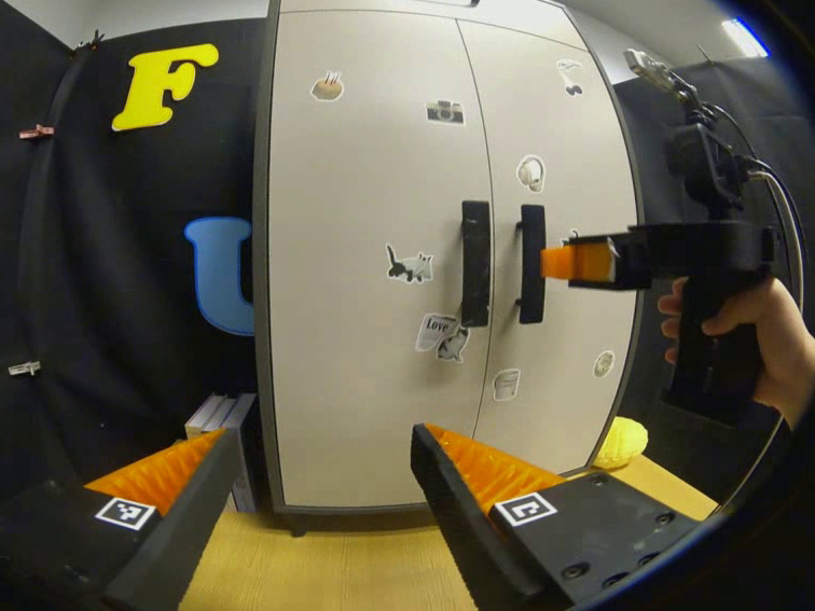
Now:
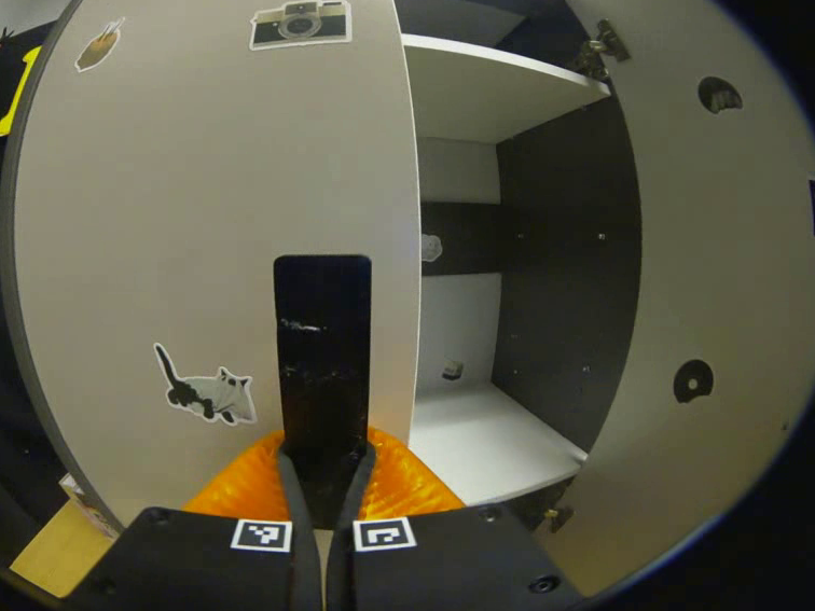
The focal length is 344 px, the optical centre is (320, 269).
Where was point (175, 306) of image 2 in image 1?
[390, 226]
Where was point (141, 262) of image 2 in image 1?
[371, 204]
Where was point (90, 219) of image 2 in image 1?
[333, 181]
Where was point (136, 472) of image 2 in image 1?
[332, 345]
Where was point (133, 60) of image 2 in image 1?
[352, 99]
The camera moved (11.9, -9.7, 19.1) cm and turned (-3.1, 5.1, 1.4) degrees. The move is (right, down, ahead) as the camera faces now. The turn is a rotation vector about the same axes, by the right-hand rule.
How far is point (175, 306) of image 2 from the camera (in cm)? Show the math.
In image 1: (390, 226)
Lens distortion: too large to triangulate
Estimated depth ≈ 17.2 cm
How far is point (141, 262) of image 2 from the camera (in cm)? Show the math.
In image 1: (371, 204)
Lens distortion: too large to triangulate
Estimated depth ≈ 17.2 cm
